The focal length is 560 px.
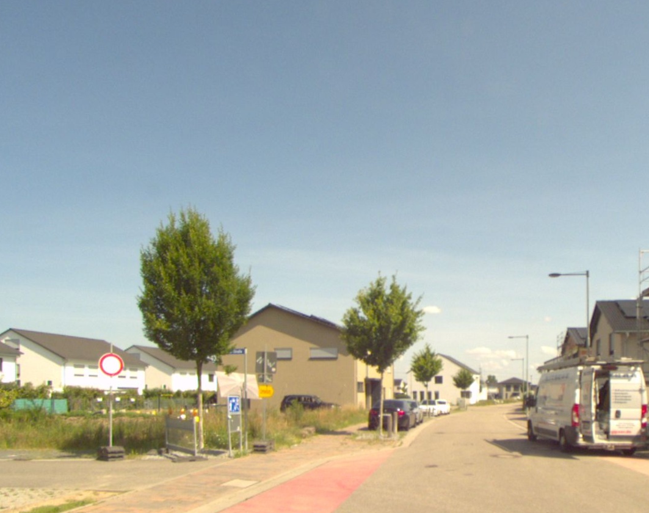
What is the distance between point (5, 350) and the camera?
5834cm

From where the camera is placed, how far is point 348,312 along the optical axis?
22445 millimetres

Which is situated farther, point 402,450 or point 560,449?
point 402,450

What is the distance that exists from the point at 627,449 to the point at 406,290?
1044cm

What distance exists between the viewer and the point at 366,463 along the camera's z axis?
1356cm

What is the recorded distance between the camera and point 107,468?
13.5 m

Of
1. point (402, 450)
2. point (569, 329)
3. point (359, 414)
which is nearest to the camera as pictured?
point (402, 450)

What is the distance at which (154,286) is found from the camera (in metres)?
15.5

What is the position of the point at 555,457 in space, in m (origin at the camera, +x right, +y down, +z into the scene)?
(6.34, 5.33, 13.70)

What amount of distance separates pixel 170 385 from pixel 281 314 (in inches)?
1716

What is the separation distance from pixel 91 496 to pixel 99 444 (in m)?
8.78

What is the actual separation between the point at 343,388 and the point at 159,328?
99.0 ft

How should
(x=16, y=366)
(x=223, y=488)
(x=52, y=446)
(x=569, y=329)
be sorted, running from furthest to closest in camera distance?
(x=16, y=366)
(x=569, y=329)
(x=52, y=446)
(x=223, y=488)

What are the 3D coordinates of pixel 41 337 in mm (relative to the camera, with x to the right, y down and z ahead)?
(-31291, 9801, 69085)

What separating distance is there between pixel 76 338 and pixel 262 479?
231 feet

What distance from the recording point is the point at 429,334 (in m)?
21.9

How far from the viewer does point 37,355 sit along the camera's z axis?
219 ft

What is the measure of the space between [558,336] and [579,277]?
104 feet

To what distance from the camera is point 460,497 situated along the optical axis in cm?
839

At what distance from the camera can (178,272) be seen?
15044mm

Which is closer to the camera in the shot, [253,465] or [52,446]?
[253,465]

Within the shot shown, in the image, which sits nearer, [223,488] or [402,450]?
[223,488]

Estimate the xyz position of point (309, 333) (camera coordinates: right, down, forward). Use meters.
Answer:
(-0.98, 6.14, 44.84)
